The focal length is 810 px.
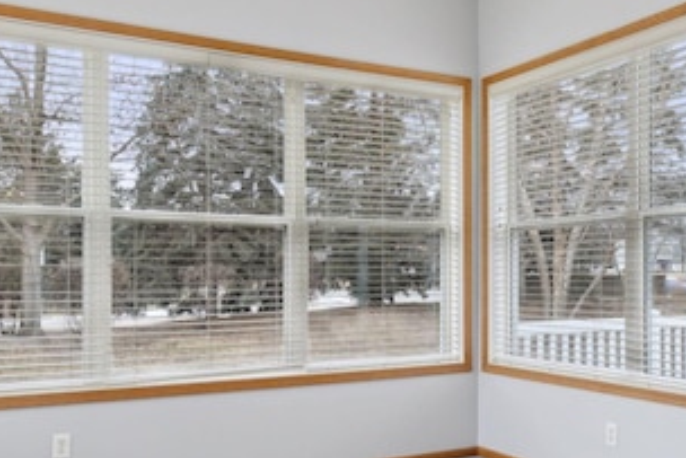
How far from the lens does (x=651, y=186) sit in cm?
386

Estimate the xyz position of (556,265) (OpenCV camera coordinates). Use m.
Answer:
(1.20, 0.21, 4.48)

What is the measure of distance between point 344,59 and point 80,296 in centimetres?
193

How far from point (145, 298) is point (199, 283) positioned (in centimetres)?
29

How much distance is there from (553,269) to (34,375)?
276 cm

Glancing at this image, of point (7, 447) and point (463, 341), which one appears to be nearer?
point (7, 447)

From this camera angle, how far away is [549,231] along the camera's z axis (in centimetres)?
453

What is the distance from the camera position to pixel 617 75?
408 centimetres

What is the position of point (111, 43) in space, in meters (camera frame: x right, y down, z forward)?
(-1.11, -0.88, 4.06)

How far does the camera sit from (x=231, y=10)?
171 inches

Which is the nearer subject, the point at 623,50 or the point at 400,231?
the point at 623,50

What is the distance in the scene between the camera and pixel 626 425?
3.87 metres

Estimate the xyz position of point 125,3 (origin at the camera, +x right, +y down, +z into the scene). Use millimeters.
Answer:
(-1048, -1082, 4079)

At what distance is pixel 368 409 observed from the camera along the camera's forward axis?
460 cm

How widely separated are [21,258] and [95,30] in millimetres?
1134

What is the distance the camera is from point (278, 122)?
14.7ft

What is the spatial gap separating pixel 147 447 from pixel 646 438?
2447 mm

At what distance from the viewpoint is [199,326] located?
423cm

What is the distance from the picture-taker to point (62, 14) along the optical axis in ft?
12.9

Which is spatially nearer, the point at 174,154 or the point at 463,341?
the point at 174,154

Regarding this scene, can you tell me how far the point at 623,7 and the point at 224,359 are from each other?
8.88 ft
